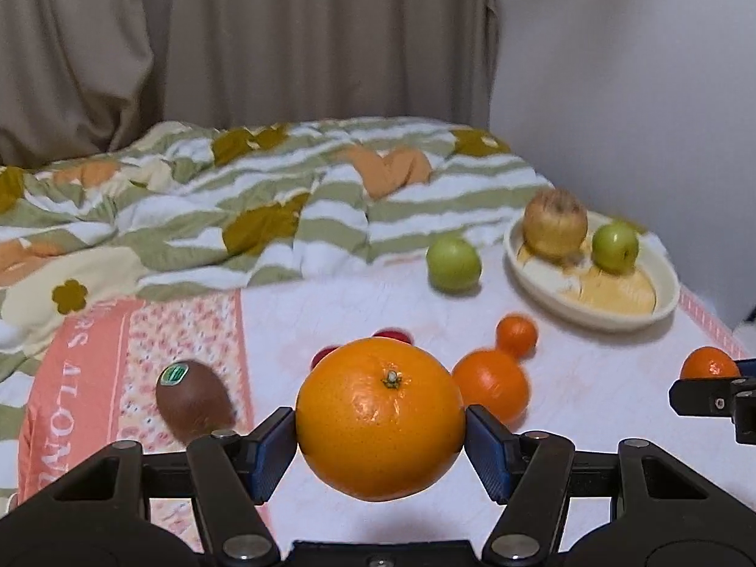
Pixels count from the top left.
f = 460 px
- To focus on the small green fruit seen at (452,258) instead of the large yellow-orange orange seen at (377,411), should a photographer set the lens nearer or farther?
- farther
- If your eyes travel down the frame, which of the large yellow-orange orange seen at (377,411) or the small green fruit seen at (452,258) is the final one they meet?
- the large yellow-orange orange
